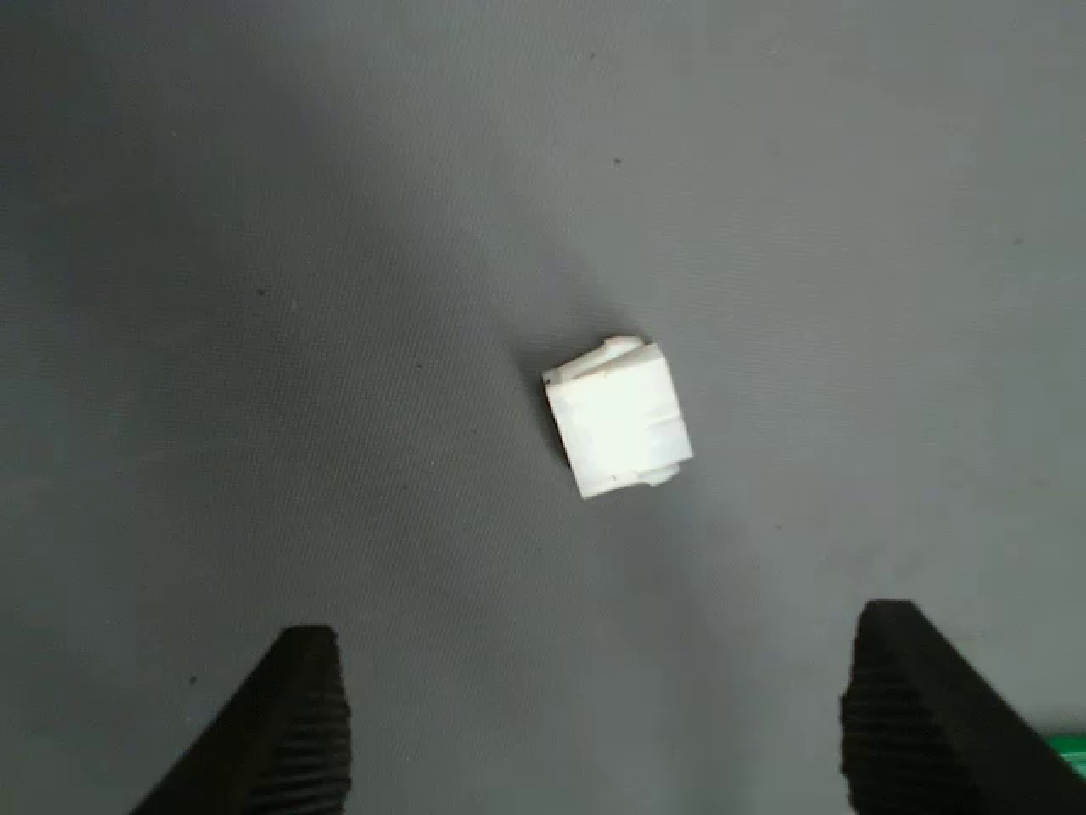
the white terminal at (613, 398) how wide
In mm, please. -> 23
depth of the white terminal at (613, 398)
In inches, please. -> 7.5
